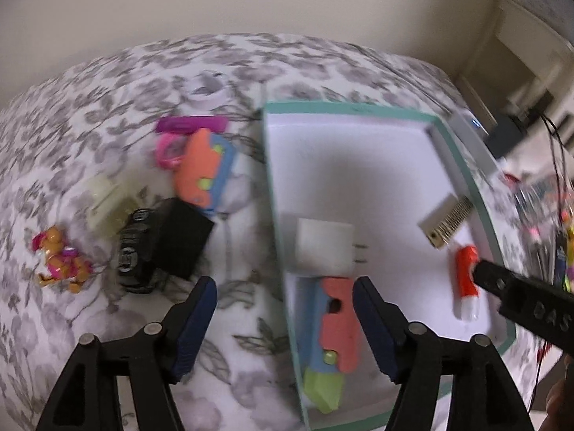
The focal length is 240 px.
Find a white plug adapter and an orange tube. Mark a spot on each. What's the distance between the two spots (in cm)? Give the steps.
White plug adapter: pixel (325, 247), depth ≈ 16.8 cm
Orange tube: pixel (467, 282), depth ≈ 17.4 cm
Gap across the image ≈ 14.9 cm
Depth gap = 17.4 − 16.8 = 0.6 cm
Distance = √(gap across the image² + depth gap²) = √(14.9² + 0.6²) = 14.9 cm
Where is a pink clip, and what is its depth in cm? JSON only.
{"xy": [191, 124], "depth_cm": 21.3}
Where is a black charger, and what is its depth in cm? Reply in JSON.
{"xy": [165, 243], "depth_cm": 15.2}
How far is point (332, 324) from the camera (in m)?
0.152
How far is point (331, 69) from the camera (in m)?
0.314
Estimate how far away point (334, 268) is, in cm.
16.4
